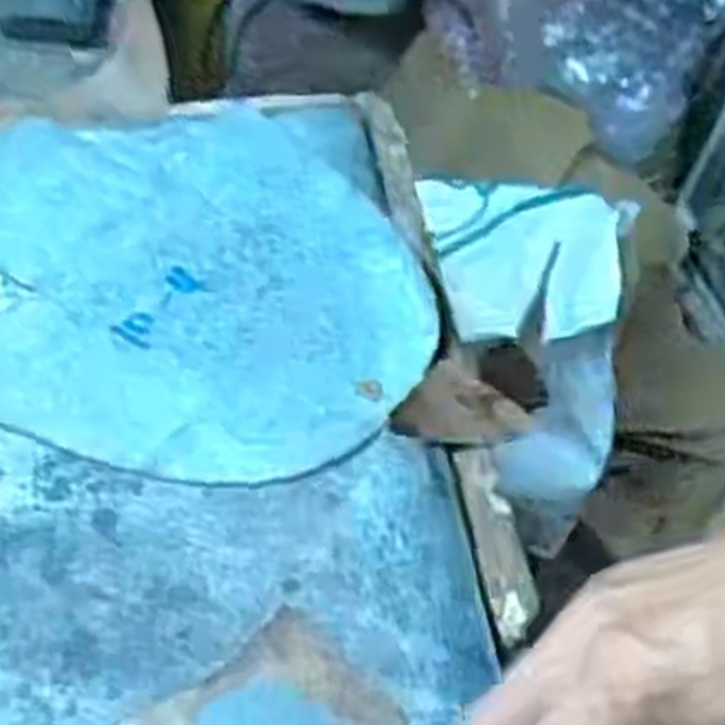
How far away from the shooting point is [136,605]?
468 millimetres

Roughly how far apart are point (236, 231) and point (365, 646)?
0.701ft

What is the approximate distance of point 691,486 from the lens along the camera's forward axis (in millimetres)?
1627

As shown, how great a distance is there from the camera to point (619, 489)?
1.615 meters

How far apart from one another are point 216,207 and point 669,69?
1.400 m

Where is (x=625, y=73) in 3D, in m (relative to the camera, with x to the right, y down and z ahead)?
(0.377, -0.414, 1.842)

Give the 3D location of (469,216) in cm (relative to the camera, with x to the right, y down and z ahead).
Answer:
(11.5, -15.7, 138.4)

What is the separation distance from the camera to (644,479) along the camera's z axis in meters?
1.616

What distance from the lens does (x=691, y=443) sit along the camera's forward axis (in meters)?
1.631

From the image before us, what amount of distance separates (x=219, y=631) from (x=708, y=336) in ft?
4.745

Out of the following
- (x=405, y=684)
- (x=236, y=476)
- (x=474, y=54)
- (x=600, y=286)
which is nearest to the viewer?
(x=405, y=684)

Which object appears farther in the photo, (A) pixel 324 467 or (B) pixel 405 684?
(A) pixel 324 467

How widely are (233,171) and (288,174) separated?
0.027m

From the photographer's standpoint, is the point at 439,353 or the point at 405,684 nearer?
the point at 405,684

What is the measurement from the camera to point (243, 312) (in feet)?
1.834

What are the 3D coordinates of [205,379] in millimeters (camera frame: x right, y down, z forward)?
(-64, 7, 533)

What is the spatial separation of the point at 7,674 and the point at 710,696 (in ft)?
0.809

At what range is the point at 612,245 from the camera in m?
1.307

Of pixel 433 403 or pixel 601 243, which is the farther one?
pixel 601 243

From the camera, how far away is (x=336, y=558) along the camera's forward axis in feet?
1.574

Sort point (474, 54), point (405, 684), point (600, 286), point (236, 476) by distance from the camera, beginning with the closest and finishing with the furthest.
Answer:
point (405, 684) → point (236, 476) → point (600, 286) → point (474, 54)

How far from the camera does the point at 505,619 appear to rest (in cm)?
47.3

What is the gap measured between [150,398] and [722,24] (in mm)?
1505
